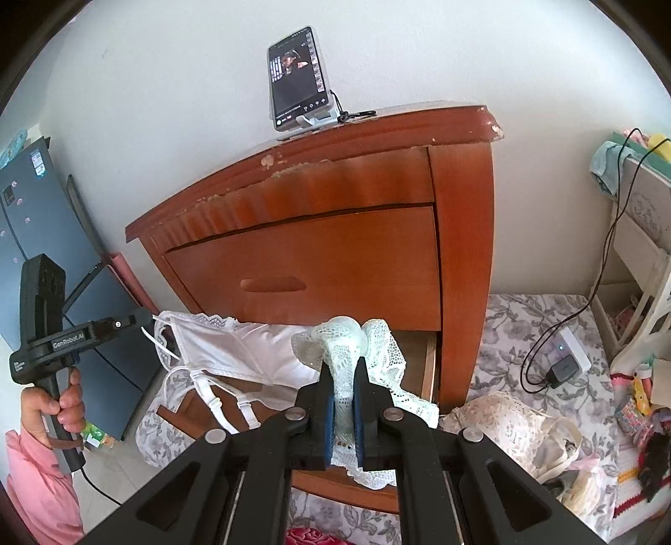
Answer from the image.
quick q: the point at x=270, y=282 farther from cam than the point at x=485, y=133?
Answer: yes
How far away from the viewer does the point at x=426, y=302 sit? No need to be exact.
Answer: 24 cm
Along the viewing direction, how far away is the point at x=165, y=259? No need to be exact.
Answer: 33 cm
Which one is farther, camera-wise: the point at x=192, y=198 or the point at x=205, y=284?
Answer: the point at x=205, y=284
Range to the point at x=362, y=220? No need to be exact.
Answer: 20 cm
